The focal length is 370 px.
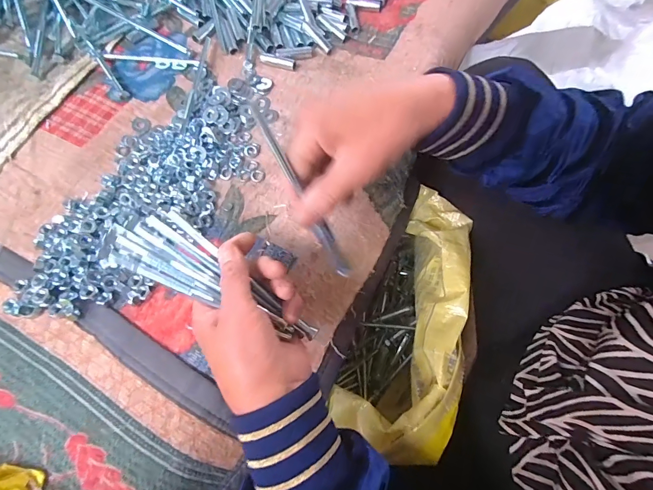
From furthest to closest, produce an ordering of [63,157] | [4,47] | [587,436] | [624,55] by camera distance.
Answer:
[624,55], [4,47], [63,157], [587,436]

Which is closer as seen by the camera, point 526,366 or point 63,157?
point 526,366

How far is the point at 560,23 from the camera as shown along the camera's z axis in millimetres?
495

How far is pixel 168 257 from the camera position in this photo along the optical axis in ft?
0.879

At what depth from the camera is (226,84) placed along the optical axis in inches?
16.87

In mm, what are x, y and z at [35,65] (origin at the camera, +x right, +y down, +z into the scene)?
(-351, -217, 444)

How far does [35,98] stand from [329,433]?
0.481 m

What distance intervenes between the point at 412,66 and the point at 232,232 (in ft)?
0.921

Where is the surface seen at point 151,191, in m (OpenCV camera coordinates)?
(-0.175, -0.054, 0.368)

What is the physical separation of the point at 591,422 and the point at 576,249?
21.2 cm

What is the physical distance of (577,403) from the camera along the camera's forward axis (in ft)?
0.830

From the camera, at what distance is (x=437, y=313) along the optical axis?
0.356 m

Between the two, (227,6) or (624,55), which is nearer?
(227,6)

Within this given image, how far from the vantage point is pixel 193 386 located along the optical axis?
11.57 inches

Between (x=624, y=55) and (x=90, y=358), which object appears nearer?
(x=90, y=358)

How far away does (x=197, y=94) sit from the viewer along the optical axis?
1.389 ft

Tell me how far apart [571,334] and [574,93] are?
0.207m

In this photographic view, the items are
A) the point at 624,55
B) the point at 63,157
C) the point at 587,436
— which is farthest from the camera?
the point at 624,55

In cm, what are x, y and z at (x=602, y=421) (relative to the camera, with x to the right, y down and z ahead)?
(17.2, 11.0, 22.9)

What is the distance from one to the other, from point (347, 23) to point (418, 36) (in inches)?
3.51

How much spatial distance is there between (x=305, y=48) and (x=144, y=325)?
35.3 cm

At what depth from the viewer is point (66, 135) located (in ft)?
1.318

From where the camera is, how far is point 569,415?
0.251 m
